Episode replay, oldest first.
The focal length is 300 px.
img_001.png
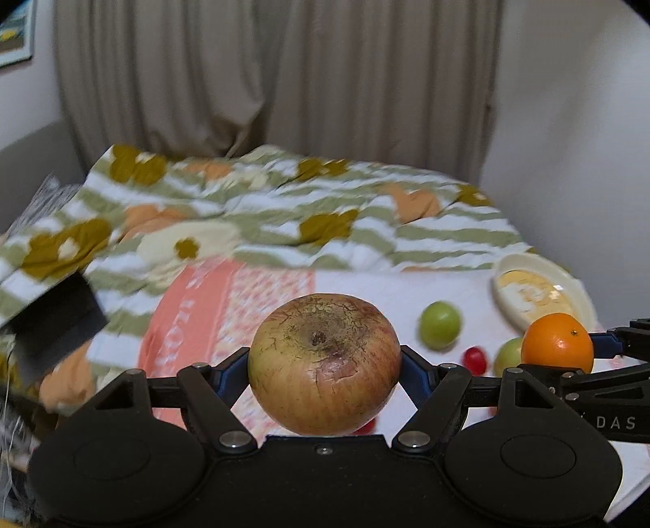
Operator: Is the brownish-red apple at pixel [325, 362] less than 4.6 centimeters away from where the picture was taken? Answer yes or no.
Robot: no
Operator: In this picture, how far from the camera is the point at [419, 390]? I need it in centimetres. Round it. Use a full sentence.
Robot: The range from the camera to the point at [419, 390] is 11 centimeters.
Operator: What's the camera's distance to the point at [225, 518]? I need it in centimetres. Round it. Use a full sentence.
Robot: The point at [225, 518] has a depth from the camera of 4 centimeters.
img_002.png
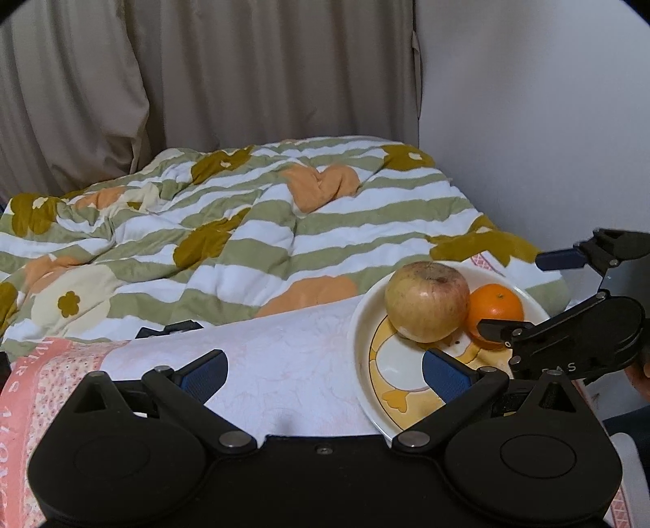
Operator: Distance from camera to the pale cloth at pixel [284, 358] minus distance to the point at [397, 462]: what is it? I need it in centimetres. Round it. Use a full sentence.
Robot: The additional distance from the camera to the pale cloth at pixel [284, 358], beyond the point at [397, 462], is 21 centimeters.
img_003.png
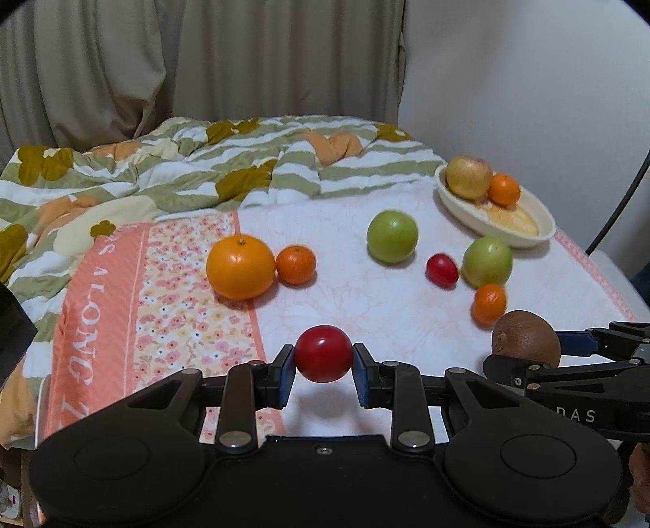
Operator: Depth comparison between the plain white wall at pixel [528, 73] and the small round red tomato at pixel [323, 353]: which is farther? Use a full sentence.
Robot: Of the plain white wall at pixel [528, 73] and the small round red tomato at pixel [323, 353], the one with the larger depth is the plain white wall.
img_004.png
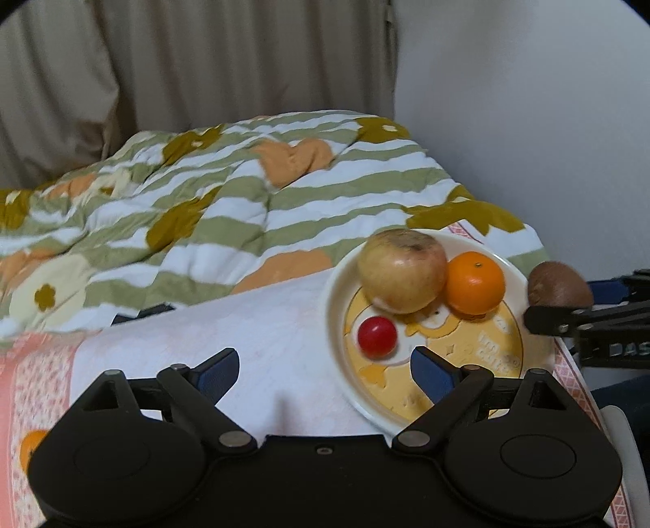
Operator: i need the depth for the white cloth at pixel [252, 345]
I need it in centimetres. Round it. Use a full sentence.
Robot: The white cloth at pixel [252, 345] sits 25 centimeters from the camera.
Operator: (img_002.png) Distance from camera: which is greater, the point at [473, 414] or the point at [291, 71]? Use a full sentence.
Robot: Of the two, the point at [473, 414] and the point at [291, 71], the farther is the point at [291, 71].
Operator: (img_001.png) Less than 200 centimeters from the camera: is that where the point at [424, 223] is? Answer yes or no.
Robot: yes
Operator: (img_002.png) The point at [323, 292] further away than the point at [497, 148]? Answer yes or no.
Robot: no
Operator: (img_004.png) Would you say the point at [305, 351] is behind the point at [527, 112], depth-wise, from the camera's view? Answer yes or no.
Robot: no
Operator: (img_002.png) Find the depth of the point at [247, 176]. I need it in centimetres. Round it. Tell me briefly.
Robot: The point at [247, 176] is at a depth of 89 centimeters.
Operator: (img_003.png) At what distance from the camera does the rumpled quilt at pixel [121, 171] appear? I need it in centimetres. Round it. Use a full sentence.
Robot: By my estimate, the rumpled quilt at pixel [121, 171] is 73 centimeters from the camera.
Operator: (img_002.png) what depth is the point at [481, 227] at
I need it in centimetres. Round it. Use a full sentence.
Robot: Relative to the camera, the point at [481, 227] sits at a depth of 60 centimeters.
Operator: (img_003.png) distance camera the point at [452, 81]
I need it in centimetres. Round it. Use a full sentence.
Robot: The range from the camera to the point at [452, 81] is 94 centimeters.
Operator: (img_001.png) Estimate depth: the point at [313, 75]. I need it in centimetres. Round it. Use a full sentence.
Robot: By my estimate, the point at [313, 75] is 115 centimeters from the camera.
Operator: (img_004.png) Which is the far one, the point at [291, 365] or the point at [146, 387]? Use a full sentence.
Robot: Of the point at [291, 365] and the point at [146, 387], the one farther from the camera is the point at [291, 365].
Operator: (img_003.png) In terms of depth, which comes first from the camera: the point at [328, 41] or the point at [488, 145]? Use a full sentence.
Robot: The nearer to the camera, of the point at [328, 41] and the point at [488, 145], is the point at [488, 145].
